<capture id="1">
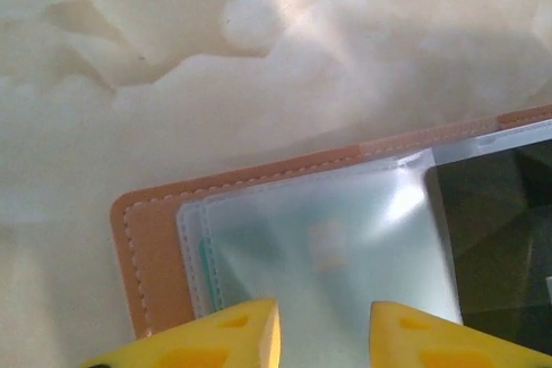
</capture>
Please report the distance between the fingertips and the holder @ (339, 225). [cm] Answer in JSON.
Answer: {"estimate_cm": 2}
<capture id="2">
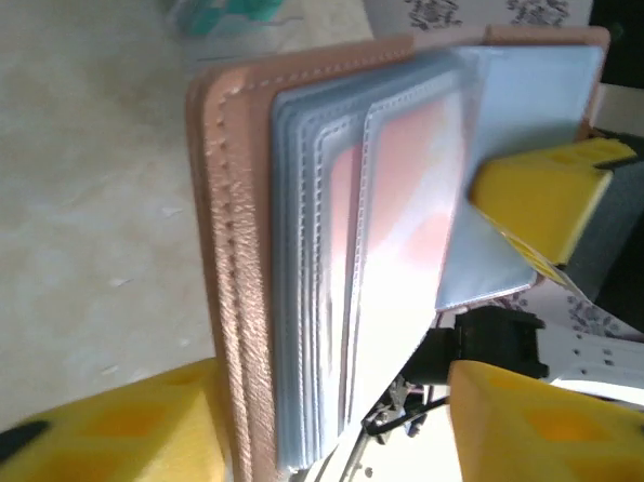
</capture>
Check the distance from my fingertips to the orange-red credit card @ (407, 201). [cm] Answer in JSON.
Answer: {"estimate_cm": 4}
